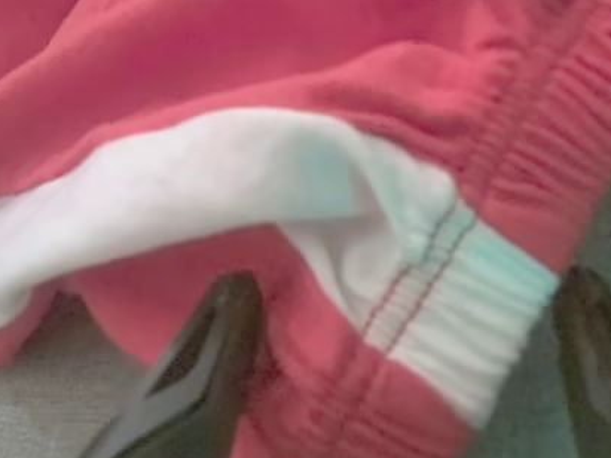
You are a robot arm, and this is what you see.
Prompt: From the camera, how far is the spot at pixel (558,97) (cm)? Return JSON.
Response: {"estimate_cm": 9.1}

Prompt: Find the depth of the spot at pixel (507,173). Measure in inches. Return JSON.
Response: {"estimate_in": 3.5}

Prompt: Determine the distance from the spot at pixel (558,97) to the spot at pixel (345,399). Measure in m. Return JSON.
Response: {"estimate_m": 0.047}

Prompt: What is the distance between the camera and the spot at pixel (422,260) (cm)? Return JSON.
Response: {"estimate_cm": 9.1}

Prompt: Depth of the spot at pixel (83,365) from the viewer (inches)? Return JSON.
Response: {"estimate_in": 6.6}

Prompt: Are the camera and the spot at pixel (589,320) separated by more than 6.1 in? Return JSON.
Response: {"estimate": false}

